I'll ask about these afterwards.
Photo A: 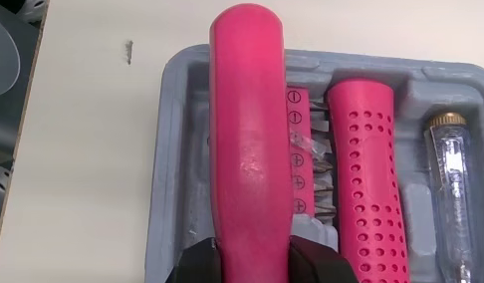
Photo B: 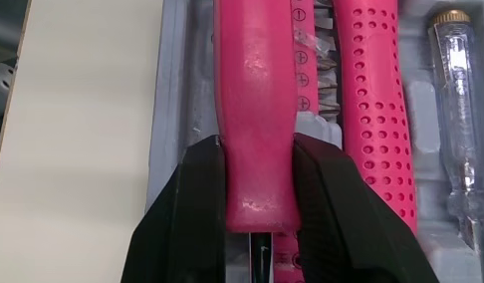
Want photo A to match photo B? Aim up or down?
down
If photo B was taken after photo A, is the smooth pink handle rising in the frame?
yes
